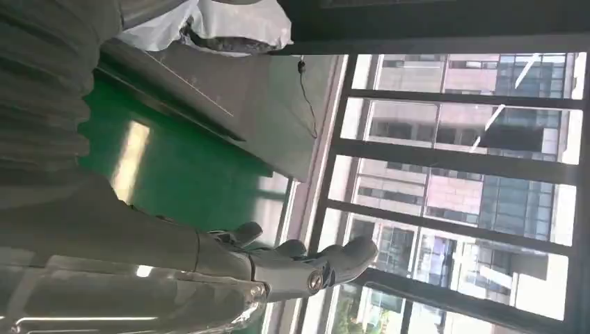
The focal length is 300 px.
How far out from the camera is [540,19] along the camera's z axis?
1.058 feet

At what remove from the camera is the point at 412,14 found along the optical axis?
378mm

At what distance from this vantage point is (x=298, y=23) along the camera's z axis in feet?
1.453

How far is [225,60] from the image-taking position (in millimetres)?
397

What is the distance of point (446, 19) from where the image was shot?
14.19 inches

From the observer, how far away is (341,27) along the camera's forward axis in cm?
42.5
